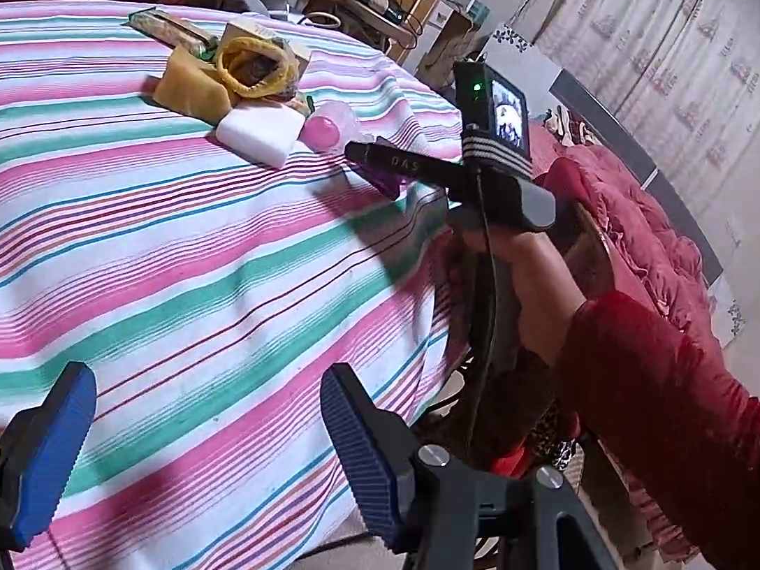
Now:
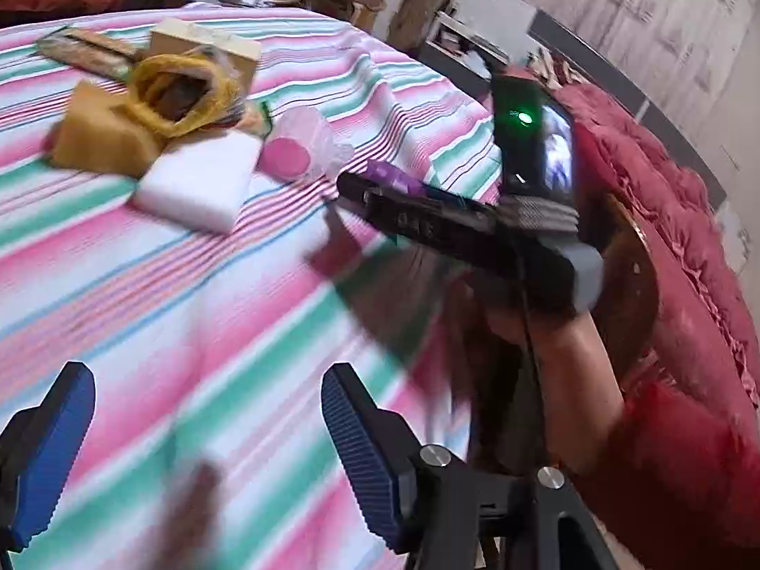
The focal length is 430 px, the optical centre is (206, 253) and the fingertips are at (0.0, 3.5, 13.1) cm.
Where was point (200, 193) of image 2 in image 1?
[263, 136]
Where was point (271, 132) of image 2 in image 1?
[312, 113]
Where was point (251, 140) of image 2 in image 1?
[298, 115]
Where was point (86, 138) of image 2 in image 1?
[181, 86]
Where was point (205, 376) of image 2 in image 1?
[261, 243]
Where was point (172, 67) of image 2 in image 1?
[253, 47]
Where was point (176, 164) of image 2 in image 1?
[245, 116]
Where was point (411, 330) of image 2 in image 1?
[403, 260]
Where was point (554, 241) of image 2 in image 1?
[505, 171]
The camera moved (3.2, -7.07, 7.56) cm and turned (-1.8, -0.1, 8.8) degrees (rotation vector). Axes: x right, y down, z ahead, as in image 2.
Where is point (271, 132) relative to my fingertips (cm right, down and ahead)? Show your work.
Match in image 1: (312, 113)
Lens distortion: too large to triangulate
Depth ≈ 29.8 cm
Right of the camera ≈ 4.7 cm
Down from the camera ≈ -8.7 cm
From the fingertips = (right, down, depth) − fingertips = (4.7, -8.7, 29.8) − (0.0, 3.5, 13.1) = (4.7, -12.2, 16.7) cm
Between the fingers? no
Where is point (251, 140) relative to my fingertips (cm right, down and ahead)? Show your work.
Match in image 1: (298, 115)
Lens distortion: too large to triangulate
Depth ≈ 29.1 cm
Right of the camera ≈ 3.1 cm
Down from the camera ≈ -7.9 cm
From the fingertips = (right, down, depth) − fingertips = (3.1, -7.9, 29.1) − (0.0, 3.5, 13.1) = (3.1, -11.4, 16.0) cm
Between the fingers? no
